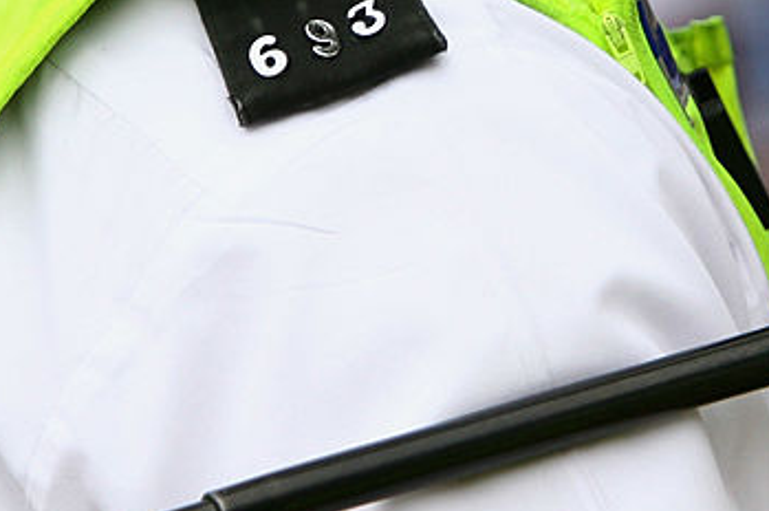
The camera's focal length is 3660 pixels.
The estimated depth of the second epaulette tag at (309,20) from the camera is 860 mm.
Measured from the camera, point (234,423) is 832 mm away.
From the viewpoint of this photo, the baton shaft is 828 mm away.
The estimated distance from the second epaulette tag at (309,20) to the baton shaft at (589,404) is 116 mm.
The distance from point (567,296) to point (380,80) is 70 mm.
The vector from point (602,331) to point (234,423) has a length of 87 mm.
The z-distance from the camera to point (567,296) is 838 mm.
